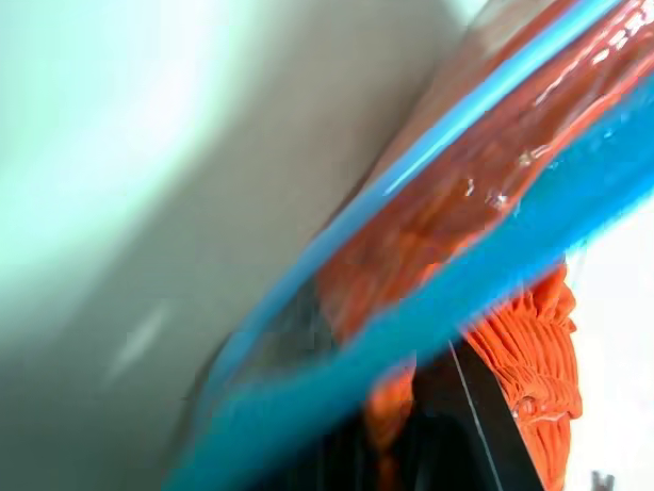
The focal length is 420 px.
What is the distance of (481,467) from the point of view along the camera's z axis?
54 mm

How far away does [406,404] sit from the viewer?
0.063m

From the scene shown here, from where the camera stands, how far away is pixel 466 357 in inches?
2.71

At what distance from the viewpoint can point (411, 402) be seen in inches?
2.48

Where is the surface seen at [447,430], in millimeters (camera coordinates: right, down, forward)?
(17, 26, 59)

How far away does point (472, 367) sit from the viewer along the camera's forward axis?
0.221 feet

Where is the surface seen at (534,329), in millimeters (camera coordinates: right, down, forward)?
(55, 22, 112)

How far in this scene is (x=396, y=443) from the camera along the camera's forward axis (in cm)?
6.3

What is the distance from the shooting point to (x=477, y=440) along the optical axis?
0.185 ft

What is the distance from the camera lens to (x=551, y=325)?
11.7 centimetres
